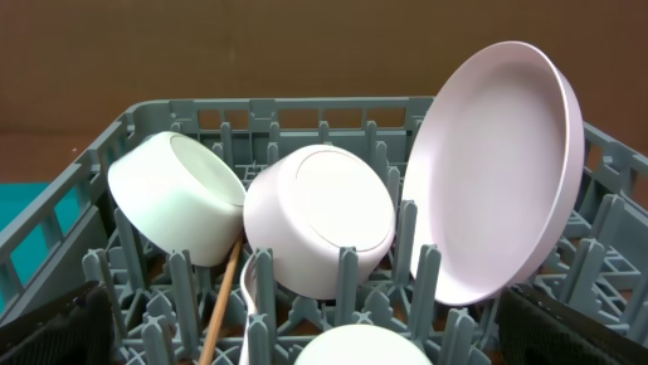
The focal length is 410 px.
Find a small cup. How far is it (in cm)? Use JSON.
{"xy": [175, 186], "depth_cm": 28.5}
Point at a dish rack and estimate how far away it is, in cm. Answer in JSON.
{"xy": [625, 269], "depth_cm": 34.1}
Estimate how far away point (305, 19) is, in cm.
55.9
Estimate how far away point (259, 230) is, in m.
0.28
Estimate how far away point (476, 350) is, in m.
0.25
